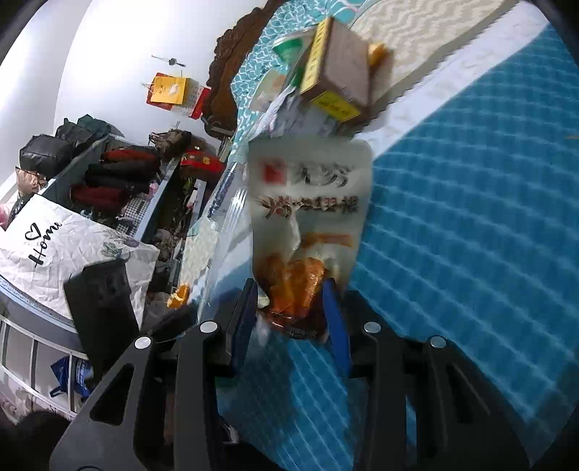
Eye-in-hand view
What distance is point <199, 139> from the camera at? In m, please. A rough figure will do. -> 2.15 metres
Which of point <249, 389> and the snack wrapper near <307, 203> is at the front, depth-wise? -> The snack wrapper near <307, 203>
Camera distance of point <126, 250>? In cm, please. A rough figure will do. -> 104 centimetres
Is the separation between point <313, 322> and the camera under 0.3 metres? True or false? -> True
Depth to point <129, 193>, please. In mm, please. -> 1488 millimetres
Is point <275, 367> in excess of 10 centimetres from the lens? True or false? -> True
